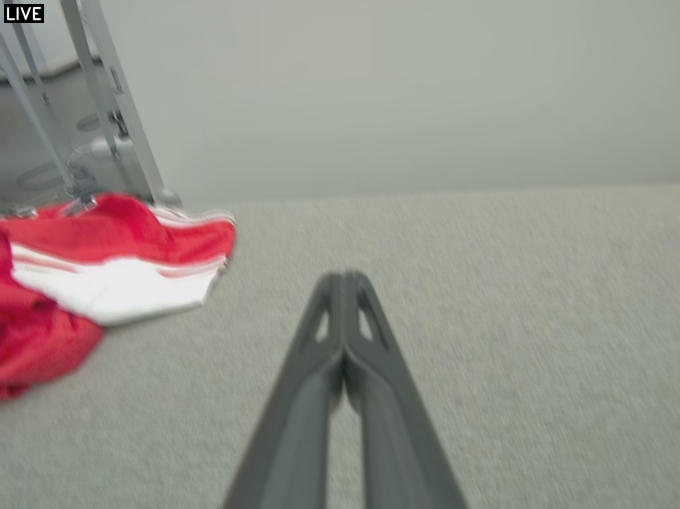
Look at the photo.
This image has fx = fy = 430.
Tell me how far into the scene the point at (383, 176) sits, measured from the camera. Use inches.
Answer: 27.6 inches
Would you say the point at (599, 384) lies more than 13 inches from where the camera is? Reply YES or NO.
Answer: NO
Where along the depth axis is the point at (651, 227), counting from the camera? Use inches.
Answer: 14.7 inches
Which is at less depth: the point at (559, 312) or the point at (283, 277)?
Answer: the point at (559, 312)
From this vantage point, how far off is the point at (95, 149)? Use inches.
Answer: 61.1 inches
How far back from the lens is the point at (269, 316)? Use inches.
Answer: 12.2 inches
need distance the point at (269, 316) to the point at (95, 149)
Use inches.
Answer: 62.1 inches
